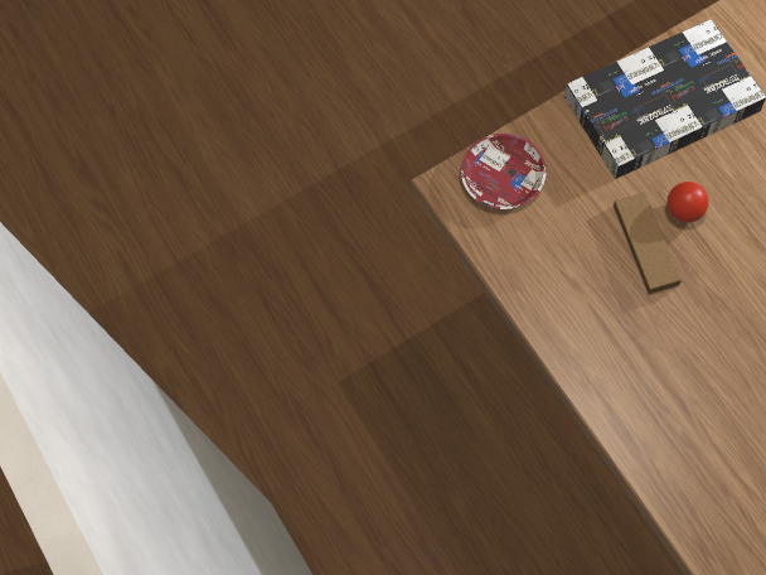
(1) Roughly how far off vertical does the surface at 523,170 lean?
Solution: 90 deg
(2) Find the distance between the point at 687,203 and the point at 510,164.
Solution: 19.3 cm
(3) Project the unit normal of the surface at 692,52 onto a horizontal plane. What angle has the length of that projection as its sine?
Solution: 0 deg
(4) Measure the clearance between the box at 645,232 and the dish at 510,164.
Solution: 7.6 cm
